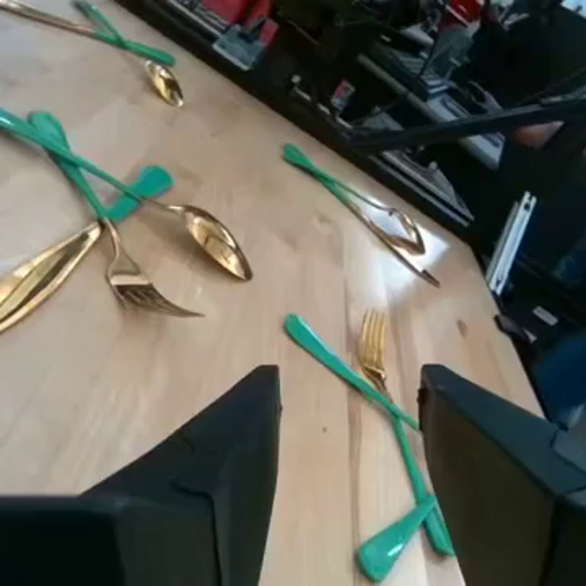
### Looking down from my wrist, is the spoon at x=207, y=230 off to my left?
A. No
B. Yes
B. Yes

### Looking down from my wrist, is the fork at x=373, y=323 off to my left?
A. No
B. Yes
A. No

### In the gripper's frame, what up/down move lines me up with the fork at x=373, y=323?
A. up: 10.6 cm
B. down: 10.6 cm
B. down: 10.6 cm

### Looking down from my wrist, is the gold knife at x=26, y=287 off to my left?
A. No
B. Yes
B. Yes

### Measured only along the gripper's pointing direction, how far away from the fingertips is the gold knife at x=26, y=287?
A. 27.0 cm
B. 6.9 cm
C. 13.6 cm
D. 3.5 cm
C. 13.6 cm

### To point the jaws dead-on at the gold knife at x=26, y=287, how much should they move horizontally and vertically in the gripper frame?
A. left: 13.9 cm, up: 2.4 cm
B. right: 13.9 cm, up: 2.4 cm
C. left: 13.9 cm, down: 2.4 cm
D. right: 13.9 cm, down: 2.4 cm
C. left: 13.9 cm, down: 2.4 cm

